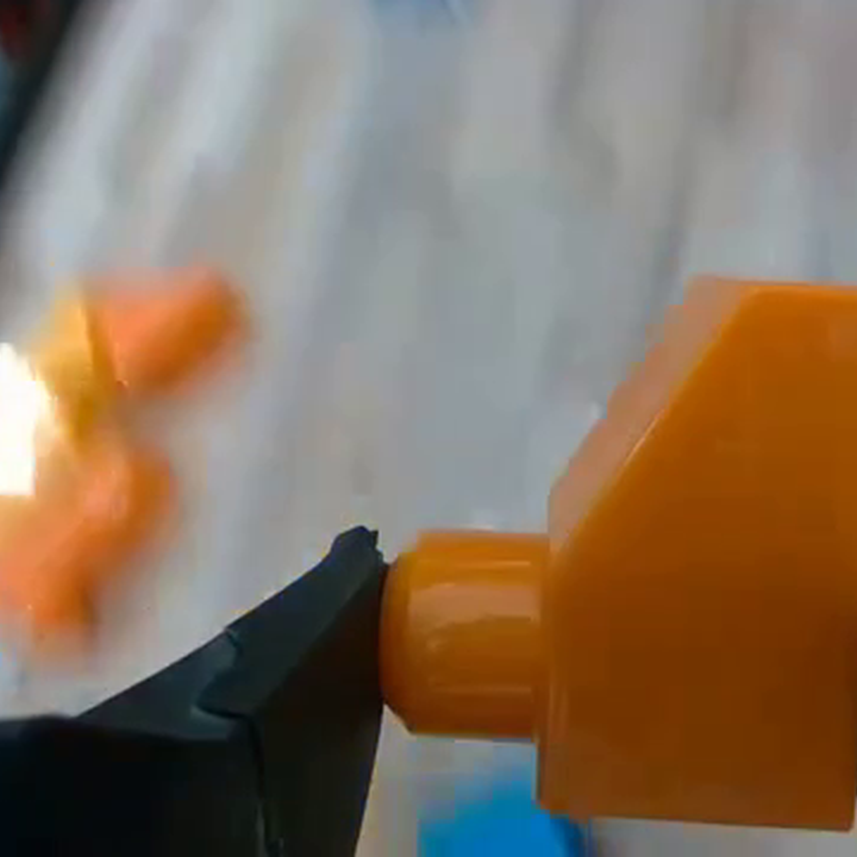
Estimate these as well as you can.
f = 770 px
Operator: gripper to the orange block located at [724, 548]: go left or go right? Tell me briefly.
Robot: Right.
Operator: Gripper-frame vertical error to the orange block located at [724, 548]? Tell me briefly.
Robot: 0.014 metres up.
Operator: Give me the range from the camera to the orange block located at [724, 548]. Answer in a sentence.
Robot: Its depth is about 0.085 metres.
